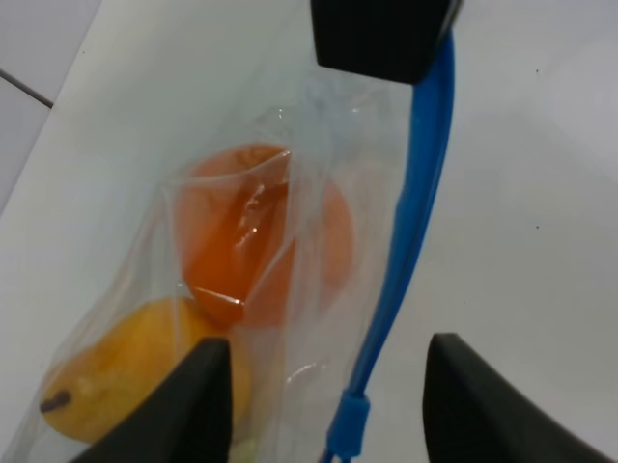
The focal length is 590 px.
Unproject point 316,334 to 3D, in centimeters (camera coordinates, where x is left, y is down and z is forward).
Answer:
(-0.4, 5.3, 29.3)

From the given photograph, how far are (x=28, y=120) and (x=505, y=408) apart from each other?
0.488 m

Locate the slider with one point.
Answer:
[348, 420]

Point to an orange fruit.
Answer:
[251,241]

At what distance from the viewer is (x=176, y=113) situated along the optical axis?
1.371 feet

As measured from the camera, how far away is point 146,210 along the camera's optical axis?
0.395 meters

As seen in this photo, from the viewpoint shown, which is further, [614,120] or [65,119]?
[65,119]

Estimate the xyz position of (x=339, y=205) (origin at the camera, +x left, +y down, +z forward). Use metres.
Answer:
(-0.017, -0.012, 0.310)

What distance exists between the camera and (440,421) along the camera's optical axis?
0.362 ft

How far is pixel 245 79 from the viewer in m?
0.393

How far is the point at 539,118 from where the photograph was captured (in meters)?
0.276

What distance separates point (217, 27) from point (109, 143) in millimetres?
118

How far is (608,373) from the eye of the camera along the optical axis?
0.224 metres

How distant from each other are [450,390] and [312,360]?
0.189 metres

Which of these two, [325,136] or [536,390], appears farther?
[325,136]

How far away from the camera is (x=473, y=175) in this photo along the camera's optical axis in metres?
0.282

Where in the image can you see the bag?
[290, 241]

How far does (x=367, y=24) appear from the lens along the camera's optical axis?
0.352ft

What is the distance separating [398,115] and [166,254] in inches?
6.55

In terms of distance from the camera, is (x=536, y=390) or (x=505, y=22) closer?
(x=536, y=390)
